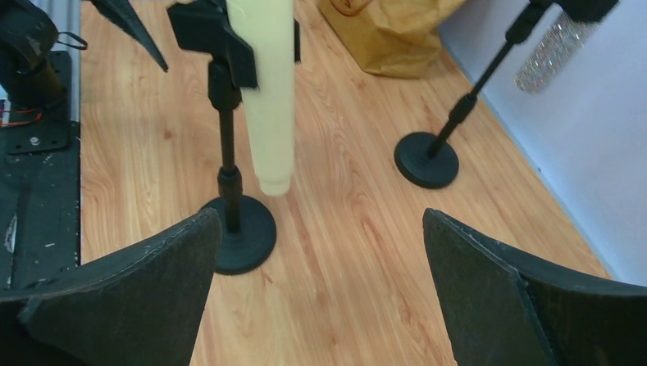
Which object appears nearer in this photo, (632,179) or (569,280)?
(569,280)

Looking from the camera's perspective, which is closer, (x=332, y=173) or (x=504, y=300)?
(x=504, y=300)

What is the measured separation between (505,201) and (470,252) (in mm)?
531

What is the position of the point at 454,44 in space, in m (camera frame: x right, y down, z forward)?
(0.292, -0.309, 0.773)

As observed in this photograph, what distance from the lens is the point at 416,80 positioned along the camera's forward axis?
2.275ft

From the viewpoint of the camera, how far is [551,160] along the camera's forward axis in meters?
0.618

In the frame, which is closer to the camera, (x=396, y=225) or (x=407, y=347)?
(x=407, y=347)

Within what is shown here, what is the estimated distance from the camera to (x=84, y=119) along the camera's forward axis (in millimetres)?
513

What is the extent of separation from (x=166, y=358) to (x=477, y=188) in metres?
0.561

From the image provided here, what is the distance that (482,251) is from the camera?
0.098m

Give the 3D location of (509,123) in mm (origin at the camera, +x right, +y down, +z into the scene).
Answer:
(362, -116, 676)

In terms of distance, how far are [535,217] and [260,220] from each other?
439 millimetres

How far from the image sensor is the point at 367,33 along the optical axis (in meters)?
0.624

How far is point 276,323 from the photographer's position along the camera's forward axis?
16.29 inches

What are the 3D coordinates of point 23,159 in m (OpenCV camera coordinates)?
(-0.393, -0.031, 0.457)

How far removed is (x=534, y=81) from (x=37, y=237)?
61.0 cm

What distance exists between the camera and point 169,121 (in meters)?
0.537

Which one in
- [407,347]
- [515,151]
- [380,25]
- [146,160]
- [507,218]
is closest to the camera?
[407,347]

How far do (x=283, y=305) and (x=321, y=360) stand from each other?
7.5cm

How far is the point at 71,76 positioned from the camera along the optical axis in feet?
1.788

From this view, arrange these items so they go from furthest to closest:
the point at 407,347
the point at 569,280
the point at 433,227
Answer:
the point at 407,347 → the point at 433,227 → the point at 569,280

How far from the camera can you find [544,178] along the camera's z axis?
62.9cm

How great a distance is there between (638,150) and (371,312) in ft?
1.461
